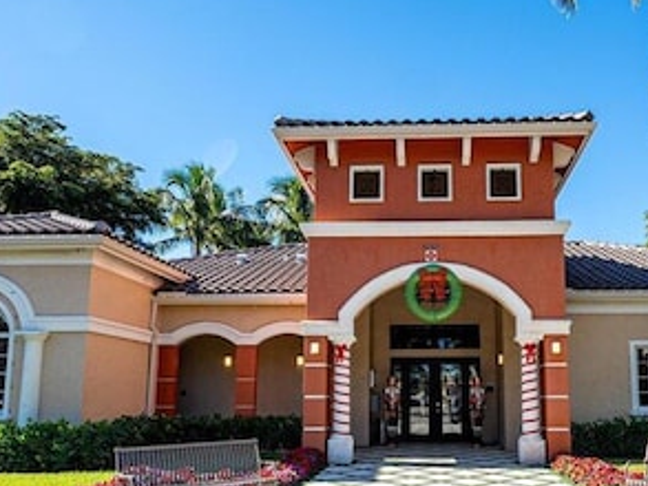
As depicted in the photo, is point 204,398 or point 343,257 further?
point 204,398

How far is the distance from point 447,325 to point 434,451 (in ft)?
12.2

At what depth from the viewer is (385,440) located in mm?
16195

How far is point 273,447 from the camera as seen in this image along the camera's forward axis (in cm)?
1492

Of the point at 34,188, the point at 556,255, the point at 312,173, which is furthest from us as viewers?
the point at 34,188

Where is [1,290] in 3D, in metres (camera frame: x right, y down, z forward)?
(-6.88, 1.15, 14.24)

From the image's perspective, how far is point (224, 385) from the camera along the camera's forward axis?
1765 centimetres

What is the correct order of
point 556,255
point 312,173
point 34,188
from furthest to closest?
point 34,188 > point 312,173 > point 556,255

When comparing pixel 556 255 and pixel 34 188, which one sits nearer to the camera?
pixel 556 255

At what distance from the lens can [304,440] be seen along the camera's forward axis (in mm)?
13074

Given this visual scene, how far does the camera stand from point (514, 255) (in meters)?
13.2

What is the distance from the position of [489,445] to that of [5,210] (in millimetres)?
23461

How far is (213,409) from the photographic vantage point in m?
17.5

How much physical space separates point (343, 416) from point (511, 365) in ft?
15.2

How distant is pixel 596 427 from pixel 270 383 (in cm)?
899

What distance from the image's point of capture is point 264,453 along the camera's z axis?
46.5 ft

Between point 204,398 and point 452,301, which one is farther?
point 204,398

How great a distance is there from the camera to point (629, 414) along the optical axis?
13.6 m

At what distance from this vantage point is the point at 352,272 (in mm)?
13743

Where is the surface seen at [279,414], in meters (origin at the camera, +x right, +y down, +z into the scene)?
(-1.17, 4.94, 16.91)

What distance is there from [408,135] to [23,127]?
24.4 metres

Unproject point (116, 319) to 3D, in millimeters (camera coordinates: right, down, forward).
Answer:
(-4727, 1883, 14777)

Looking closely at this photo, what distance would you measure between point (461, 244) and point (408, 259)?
1276 millimetres
